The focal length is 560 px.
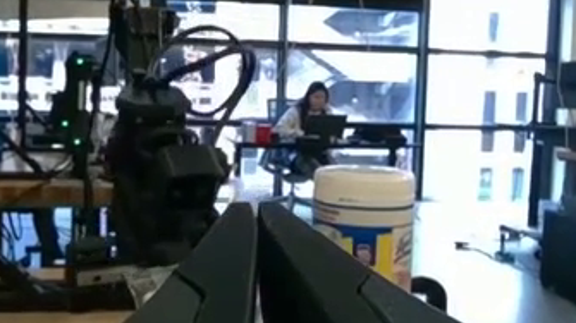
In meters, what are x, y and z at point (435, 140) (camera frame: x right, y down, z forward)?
(1.240, -0.192, 4.990)

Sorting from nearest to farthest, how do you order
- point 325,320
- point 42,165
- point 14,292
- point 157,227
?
point 325,320 → point 157,227 → point 14,292 → point 42,165

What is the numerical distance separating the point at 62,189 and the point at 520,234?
3.345 meters

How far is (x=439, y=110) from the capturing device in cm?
498.4

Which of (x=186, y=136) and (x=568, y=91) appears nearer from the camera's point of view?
(x=186, y=136)

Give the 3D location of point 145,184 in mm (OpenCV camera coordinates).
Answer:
(-115, 18, 440)

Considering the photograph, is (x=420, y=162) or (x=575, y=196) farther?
(x=420, y=162)

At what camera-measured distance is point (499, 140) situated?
5084mm

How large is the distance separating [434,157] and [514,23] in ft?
4.456

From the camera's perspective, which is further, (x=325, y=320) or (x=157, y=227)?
(x=157, y=227)

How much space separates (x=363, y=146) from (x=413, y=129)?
657mm

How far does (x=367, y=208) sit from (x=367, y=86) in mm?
4358

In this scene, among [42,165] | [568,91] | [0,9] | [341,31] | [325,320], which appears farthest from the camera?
[341,31]

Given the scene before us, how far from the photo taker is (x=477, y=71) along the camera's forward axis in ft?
16.481

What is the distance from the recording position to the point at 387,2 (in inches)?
188.87

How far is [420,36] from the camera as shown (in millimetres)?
4882

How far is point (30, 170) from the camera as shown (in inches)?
68.80

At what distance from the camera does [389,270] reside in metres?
0.582

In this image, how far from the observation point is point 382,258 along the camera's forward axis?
22.71 inches

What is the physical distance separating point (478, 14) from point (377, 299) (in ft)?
17.451

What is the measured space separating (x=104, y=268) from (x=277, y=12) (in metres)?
4.380

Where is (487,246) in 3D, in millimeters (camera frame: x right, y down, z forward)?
(1388, 595, 4208)

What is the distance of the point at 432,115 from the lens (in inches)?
195.82
